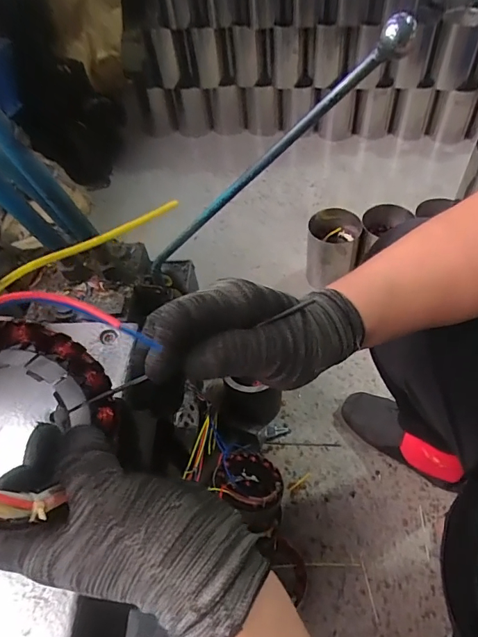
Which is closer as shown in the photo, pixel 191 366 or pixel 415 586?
pixel 191 366

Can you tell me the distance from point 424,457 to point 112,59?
1685 millimetres

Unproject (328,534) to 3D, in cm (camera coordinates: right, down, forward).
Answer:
(16.0, 38.5, 72.8)

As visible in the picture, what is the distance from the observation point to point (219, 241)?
118.9cm

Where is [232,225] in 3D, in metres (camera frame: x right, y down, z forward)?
(-0.016, -0.251, 1.221)

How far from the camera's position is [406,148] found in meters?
1.44

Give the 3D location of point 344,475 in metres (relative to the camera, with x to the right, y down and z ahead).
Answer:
(0.202, 0.300, 0.789)

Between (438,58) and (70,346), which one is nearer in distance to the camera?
(70,346)

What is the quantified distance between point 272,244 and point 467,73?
74.3 centimetres

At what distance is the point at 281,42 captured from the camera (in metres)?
1.29

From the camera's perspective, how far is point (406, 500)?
29.51 inches

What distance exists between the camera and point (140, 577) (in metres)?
0.20

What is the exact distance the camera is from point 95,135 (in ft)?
4.57

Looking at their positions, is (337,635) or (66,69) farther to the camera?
(66,69)

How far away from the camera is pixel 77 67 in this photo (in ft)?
4.47

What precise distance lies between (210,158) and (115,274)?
913 millimetres

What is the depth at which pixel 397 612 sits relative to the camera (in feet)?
2.11

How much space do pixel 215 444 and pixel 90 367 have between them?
1.735 ft

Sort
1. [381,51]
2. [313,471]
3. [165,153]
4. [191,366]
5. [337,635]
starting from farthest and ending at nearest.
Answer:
[165,153] → [313,471] → [337,635] → [381,51] → [191,366]

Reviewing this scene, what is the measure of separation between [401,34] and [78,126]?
1.22m

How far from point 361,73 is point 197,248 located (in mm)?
807

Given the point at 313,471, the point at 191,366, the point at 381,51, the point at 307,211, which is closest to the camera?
the point at 191,366

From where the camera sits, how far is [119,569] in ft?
0.65
